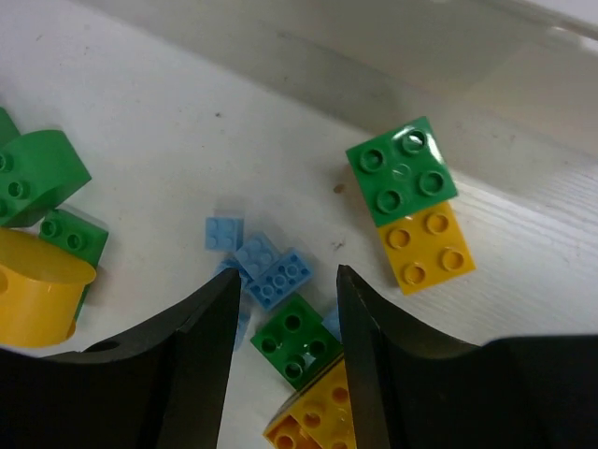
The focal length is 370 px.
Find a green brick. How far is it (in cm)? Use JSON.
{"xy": [399, 168], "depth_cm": 13.3}
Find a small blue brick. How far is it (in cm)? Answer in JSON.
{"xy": [291, 271], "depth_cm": 17.5}
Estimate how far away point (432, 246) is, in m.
0.15
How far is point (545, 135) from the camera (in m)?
0.16
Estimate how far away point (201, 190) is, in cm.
18.6
